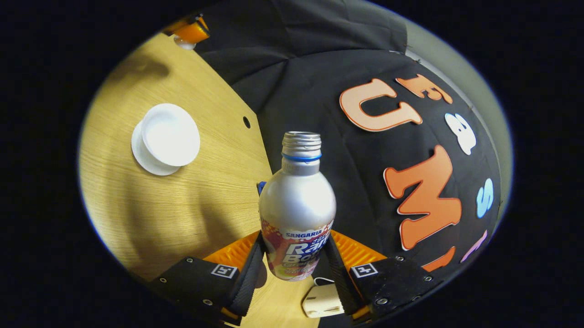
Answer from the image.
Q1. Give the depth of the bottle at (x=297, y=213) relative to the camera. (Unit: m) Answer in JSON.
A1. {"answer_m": 0.086}

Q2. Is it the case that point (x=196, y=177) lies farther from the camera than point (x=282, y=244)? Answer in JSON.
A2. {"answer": true}

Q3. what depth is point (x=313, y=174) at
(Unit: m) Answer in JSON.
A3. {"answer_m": 0.095}

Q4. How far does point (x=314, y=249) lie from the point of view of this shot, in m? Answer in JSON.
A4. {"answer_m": 0.101}

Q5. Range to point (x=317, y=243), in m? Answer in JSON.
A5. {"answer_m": 0.098}

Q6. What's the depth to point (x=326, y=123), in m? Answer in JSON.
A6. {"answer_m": 0.485}

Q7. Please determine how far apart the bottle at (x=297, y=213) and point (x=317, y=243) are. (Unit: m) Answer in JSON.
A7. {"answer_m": 0.039}

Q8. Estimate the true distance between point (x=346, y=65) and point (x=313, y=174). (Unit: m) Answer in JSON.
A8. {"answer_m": 0.745}

